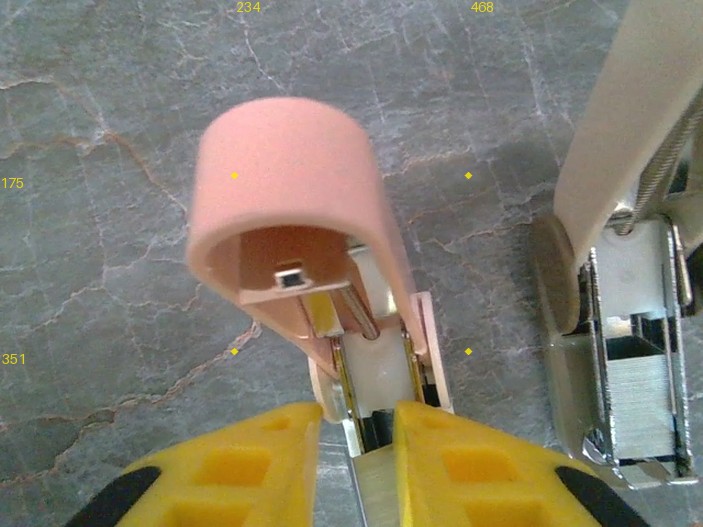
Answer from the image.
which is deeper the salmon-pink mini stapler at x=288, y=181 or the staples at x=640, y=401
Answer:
The staples.
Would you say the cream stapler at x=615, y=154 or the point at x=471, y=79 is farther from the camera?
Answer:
The point at x=471, y=79.
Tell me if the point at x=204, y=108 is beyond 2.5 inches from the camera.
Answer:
Yes.
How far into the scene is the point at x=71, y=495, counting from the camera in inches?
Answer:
5.0 inches.
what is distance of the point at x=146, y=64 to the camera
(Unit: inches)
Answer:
4.5 inches.
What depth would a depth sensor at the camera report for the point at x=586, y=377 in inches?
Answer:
3.8 inches.
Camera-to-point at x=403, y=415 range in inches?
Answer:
3.2 inches.
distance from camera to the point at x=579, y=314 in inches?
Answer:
3.4 inches.
